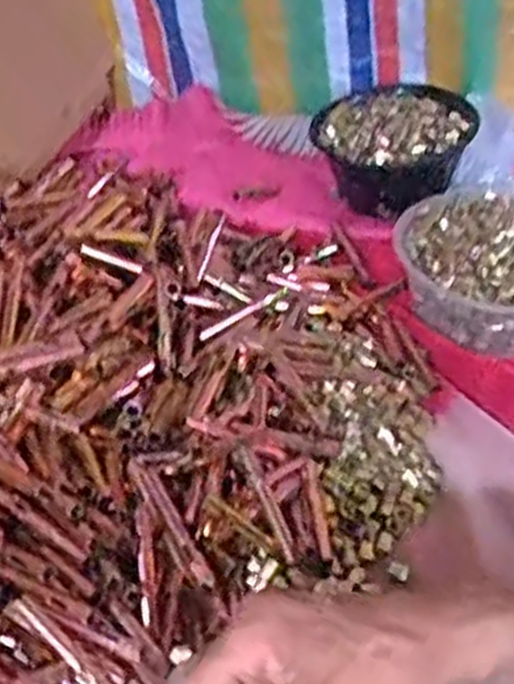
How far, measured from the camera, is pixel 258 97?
104.7 cm

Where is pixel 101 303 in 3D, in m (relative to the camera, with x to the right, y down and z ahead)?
(-0.126, -0.030, 0.732)

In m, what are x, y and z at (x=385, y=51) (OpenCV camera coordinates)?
(0.142, -0.318, 0.985)

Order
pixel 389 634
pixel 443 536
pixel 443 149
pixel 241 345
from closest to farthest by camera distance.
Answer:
pixel 389 634
pixel 443 536
pixel 241 345
pixel 443 149

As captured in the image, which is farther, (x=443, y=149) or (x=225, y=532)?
(x=443, y=149)

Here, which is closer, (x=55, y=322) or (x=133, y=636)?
(x=133, y=636)

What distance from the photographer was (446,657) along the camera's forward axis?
1.178 feet

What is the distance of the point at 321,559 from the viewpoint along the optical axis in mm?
572

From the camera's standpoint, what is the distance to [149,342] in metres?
0.738

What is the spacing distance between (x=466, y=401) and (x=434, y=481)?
0.088m

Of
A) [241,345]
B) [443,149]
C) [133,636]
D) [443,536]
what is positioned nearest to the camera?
[133,636]

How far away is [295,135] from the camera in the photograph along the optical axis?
98.2 centimetres

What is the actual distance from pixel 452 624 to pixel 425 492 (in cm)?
27.1

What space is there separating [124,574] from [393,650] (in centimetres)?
22.7

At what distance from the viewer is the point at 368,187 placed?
90.8 cm

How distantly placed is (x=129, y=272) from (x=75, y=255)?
55 millimetres

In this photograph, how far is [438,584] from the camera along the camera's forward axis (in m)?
0.576

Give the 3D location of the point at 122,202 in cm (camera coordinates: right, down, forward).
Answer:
(-11.3, -11.7, 76.3)

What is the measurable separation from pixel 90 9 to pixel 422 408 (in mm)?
624

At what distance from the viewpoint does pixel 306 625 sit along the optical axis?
0.364m

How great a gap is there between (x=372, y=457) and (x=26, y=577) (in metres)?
0.258

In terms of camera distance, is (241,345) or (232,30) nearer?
(241,345)

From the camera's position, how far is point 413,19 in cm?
95.1
